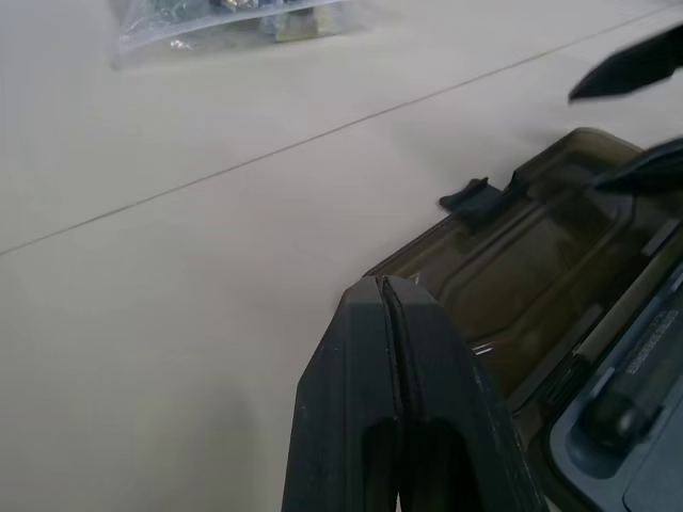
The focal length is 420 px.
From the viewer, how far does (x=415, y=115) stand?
0.29 m

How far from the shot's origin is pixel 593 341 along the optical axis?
0.519 ft

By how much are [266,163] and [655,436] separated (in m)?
0.22

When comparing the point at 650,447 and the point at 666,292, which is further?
the point at 666,292

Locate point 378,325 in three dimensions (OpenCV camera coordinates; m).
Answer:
(0.006, 0.011, 0.070)

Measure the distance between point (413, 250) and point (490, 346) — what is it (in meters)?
0.06

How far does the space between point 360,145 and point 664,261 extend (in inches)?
6.76

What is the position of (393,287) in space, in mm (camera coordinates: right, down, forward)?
(10, 6, 82)

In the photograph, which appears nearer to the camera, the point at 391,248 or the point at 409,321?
the point at 409,321

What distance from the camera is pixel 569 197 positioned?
22.8 centimetres

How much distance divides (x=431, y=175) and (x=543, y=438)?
0.514 feet

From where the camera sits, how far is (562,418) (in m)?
0.14

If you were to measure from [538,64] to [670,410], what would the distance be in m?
0.31

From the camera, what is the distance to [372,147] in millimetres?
267

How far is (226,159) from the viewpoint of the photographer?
25.6 centimetres

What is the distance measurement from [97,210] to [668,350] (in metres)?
0.27

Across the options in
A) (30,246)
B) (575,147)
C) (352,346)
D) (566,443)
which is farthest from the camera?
(575,147)

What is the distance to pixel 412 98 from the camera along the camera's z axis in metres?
0.31

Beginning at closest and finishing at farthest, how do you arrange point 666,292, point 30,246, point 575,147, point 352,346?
1. point 352,346
2. point 666,292
3. point 30,246
4. point 575,147

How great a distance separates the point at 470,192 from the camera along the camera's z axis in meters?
0.23

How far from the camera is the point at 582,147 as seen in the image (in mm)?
253

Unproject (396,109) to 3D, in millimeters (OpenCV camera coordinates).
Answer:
(40, -105, 297)

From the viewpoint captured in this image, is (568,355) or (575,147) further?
(575,147)
